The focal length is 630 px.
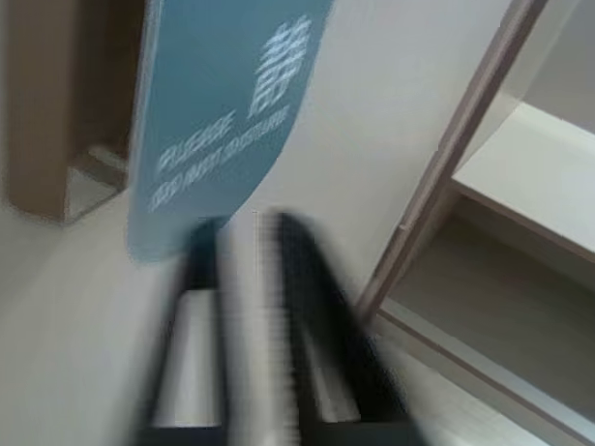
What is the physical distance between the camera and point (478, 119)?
3.424ft

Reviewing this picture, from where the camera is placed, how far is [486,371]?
49.43 inches

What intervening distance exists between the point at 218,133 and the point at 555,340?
1.333 m

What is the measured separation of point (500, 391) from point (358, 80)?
909 mm

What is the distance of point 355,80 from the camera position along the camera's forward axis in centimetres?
50.7

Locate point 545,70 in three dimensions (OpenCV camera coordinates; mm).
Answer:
(484, -304, 1390)

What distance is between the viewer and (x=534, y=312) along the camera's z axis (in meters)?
1.421

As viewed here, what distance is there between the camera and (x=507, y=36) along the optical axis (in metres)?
0.956

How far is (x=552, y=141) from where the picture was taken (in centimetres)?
133.4

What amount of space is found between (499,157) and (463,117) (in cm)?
23.3

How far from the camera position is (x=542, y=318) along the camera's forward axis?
55.58 inches

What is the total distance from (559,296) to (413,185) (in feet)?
2.016

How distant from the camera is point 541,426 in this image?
1234mm

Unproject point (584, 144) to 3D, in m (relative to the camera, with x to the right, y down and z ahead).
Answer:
(0.547, -0.150, 1.354)

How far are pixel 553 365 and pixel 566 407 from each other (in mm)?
96

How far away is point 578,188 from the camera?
48.06 inches

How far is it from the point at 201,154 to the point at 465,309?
125.8 cm

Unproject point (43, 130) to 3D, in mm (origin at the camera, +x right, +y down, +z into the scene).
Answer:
(-70, -26, 167)
